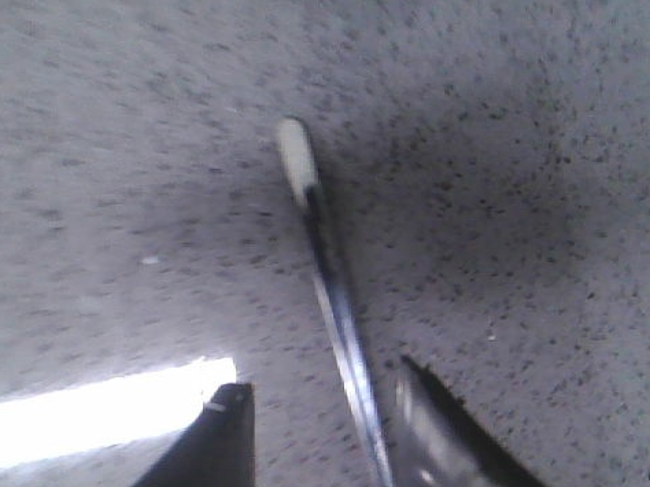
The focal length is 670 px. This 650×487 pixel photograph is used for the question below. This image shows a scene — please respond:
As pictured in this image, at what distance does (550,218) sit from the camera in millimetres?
229

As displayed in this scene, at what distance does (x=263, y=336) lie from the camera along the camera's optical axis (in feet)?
0.729

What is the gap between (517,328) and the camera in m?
0.229

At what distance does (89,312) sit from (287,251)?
66 millimetres

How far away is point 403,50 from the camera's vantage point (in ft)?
0.730

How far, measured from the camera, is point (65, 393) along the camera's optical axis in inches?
8.57

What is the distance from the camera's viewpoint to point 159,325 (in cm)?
21.9

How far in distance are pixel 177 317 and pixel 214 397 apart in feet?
0.394

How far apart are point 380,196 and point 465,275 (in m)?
0.039

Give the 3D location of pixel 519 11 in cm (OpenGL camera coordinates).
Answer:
(6.4, 7.7, -22.5)

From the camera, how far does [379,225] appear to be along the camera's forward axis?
22.4 centimetres

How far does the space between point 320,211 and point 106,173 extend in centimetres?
7.0

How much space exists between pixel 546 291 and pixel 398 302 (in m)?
0.051

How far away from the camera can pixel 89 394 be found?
0.218m

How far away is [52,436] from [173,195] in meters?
0.087

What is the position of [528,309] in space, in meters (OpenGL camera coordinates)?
(0.069, -0.022, -0.229)

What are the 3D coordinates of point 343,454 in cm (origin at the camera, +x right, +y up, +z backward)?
(0.6, -7.1, -22.6)

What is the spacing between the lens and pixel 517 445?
0.231 metres
